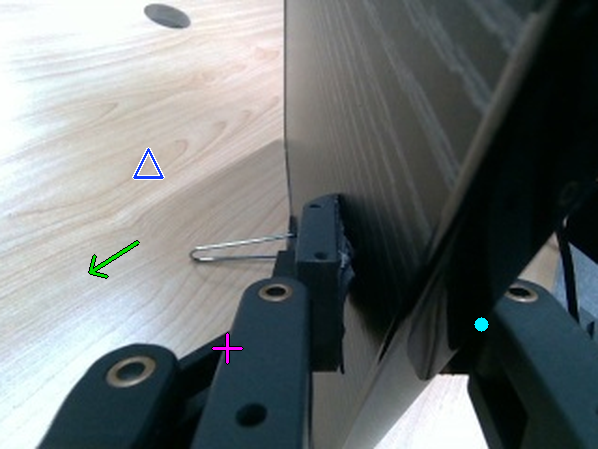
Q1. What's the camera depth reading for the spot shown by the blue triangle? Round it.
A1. 32 centimeters.

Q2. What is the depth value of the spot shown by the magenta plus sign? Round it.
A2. 6 centimeters.

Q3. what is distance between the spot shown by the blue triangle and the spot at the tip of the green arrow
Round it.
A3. 10 centimeters.

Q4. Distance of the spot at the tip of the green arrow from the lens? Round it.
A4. 26 centimeters.

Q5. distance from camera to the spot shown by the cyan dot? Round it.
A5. 7 centimeters.

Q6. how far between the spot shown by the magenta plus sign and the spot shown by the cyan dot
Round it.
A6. 4 centimeters.

